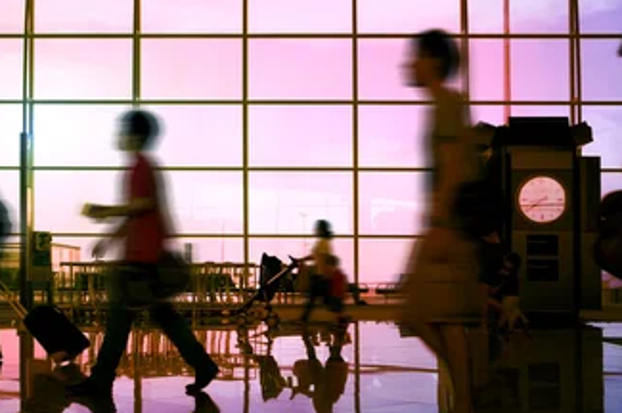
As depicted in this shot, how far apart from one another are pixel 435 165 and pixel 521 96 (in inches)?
803

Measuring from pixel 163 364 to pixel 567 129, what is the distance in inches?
297

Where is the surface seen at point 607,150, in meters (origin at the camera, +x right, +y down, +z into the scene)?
(6.96, -1.32, 24.27)

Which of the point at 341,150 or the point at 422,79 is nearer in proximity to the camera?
the point at 422,79

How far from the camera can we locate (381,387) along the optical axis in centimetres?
650

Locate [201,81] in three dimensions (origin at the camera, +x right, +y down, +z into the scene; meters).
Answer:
(-2.54, -2.91, 23.81)

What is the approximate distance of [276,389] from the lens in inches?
252

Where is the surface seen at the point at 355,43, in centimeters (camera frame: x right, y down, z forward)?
(102, -380, 2388)

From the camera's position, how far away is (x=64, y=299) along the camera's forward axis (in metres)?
17.8

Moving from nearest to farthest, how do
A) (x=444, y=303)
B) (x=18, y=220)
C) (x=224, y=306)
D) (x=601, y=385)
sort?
(x=444, y=303) → (x=601, y=385) → (x=224, y=306) → (x=18, y=220)

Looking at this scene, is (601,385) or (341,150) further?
(341,150)

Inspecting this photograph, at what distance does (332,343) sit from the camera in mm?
10914

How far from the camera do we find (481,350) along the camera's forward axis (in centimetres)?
655

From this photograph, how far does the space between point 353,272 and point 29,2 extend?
1011 cm

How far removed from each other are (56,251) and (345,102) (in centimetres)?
735

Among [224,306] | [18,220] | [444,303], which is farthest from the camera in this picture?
[18,220]

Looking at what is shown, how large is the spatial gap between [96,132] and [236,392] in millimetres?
18314

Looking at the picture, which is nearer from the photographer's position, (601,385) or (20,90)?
(601,385)

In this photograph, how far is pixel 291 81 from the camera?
23.8 meters

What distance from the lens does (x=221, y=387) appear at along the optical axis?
6.48 metres

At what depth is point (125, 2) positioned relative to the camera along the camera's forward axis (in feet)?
79.5

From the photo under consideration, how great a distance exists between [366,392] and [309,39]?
18412 mm

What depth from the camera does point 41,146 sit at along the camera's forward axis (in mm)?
23587
